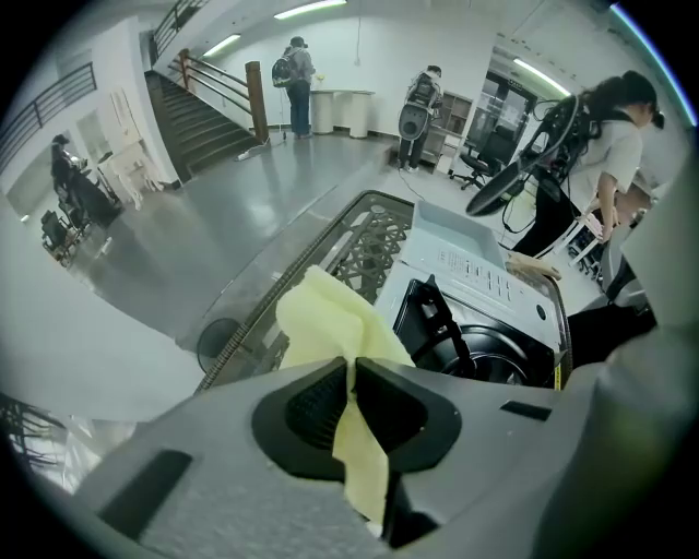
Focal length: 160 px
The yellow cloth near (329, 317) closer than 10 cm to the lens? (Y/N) N.
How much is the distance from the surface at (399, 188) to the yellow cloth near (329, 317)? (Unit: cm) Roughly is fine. Around 216 cm.
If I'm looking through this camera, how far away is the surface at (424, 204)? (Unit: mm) Around 338 mm.
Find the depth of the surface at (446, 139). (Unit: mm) Around 1874 mm.
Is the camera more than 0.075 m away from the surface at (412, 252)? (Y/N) Y.
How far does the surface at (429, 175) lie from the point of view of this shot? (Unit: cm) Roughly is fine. Around 221 cm.
